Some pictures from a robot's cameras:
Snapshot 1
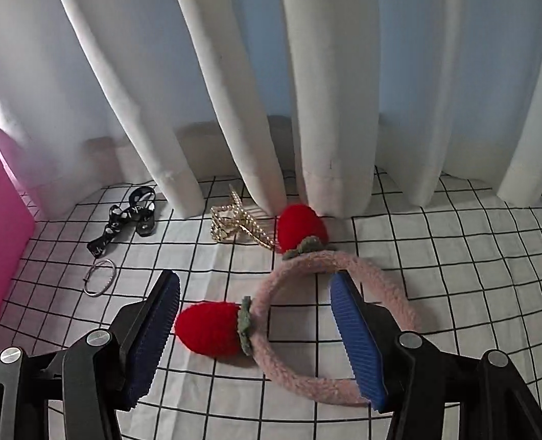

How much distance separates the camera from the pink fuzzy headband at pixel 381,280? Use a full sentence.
In this image, the depth of the pink fuzzy headband at pixel 381,280 is roughly 28.2 centimeters.
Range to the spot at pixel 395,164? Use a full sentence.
From the viewpoint of this photo, the spot at pixel 395,164 is 38.0 centimeters away.
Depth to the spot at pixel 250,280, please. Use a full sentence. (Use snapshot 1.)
Along the camera's viewing axis, the spot at pixel 250,280 is 32.7 centimeters out.
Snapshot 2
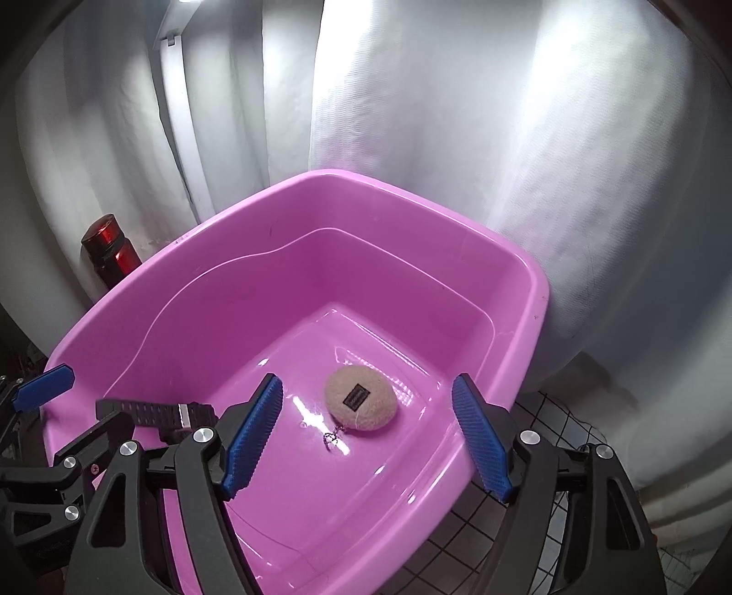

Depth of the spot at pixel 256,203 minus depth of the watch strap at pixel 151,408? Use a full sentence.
From the viewpoint, the spot at pixel 256,203 is farther than the watch strap at pixel 151,408 by approximately 5.4 centimeters.
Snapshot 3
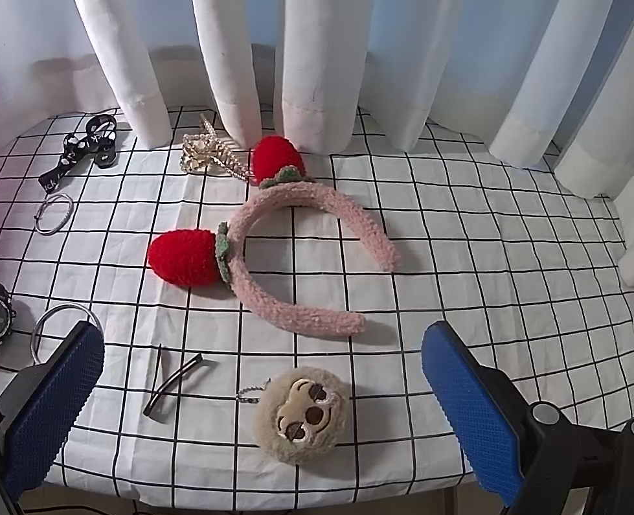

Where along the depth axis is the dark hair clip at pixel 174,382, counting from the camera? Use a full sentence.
Relative to the camera, the dark hair clip at pixel 174,382 sits at a depth of 29.5 centimeters.
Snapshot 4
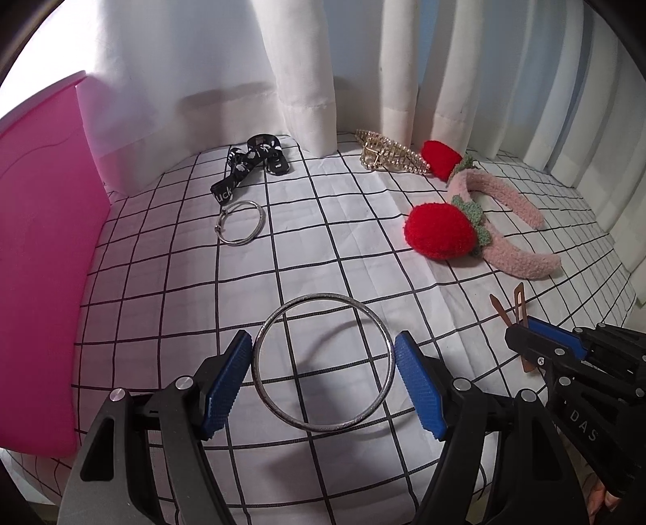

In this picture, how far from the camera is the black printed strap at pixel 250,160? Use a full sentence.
From the look of it, the black printed strap at pixel 250,160 is 24.9 centimeters from the camera.
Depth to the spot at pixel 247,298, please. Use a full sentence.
The depth of the spot at pixel 247,298 is 16.6 centimeters.
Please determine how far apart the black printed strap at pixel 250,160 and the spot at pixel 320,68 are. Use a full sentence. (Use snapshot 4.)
Taking depth into account, the black printed strap at pixel 250,160 and the spot at pixel 320,68 are 12.6 centimeters apart.
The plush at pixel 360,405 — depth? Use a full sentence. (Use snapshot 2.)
Measured from the camera, the plush at pixel 360,405 is 26.2 centimeters away.
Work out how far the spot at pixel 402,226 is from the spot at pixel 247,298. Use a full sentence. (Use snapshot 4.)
From the spot at pixel 402,226 to the spot at pixel 247,298 it is 14.5 centimeters.
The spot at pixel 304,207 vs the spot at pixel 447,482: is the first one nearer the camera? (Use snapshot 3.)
No
